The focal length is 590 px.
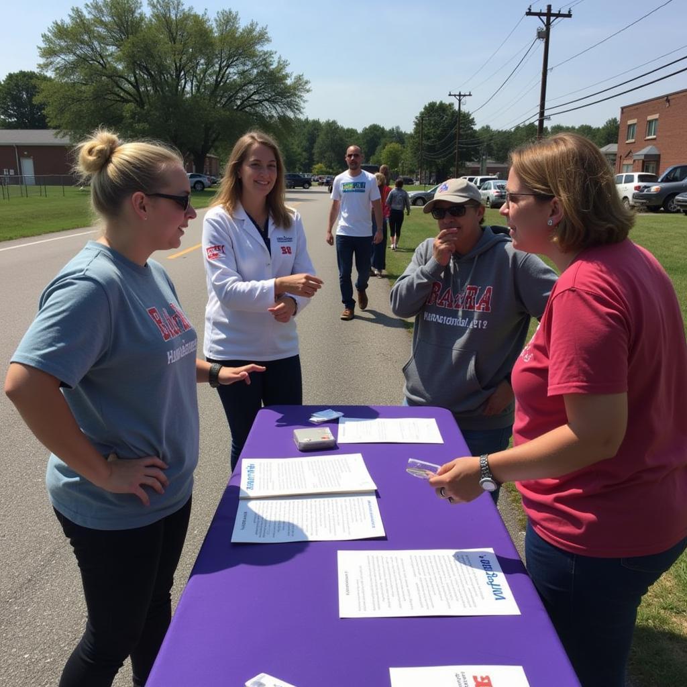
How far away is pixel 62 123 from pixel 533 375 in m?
56.7

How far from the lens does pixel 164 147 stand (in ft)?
6.57

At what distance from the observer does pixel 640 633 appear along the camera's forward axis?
254cm

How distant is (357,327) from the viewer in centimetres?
809

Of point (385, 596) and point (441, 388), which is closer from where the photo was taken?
point (385, 596)

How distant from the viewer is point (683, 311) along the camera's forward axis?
806 centimetres

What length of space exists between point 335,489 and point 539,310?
4.10ft

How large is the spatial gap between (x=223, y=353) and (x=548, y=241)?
193 centimetres

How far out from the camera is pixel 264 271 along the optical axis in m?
3.08

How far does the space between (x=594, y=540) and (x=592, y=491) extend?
13cm

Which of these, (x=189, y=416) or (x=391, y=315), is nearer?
(x=189, y=416)

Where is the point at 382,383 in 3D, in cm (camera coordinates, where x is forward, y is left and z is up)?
(571, -38, -39)

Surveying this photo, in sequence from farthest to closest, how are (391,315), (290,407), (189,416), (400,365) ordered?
1. (391,315)
2. (400,365)
3. (290,407)
4. (189,416)

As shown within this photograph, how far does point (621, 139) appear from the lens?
1916 inches

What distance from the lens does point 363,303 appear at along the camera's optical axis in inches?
352

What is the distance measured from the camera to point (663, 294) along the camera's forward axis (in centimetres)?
151

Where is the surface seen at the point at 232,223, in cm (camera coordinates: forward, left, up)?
(303, 57, 62)

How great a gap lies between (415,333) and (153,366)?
4.81 ft

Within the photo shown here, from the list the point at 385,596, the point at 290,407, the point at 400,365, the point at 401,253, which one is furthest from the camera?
the point at 401,253

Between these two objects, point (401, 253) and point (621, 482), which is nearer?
point (621, 482)

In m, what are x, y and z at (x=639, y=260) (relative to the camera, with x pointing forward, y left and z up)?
(1.51, -0.76, 0.21)

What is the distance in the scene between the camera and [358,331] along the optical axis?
25.9 feet

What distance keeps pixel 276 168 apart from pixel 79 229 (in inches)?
725
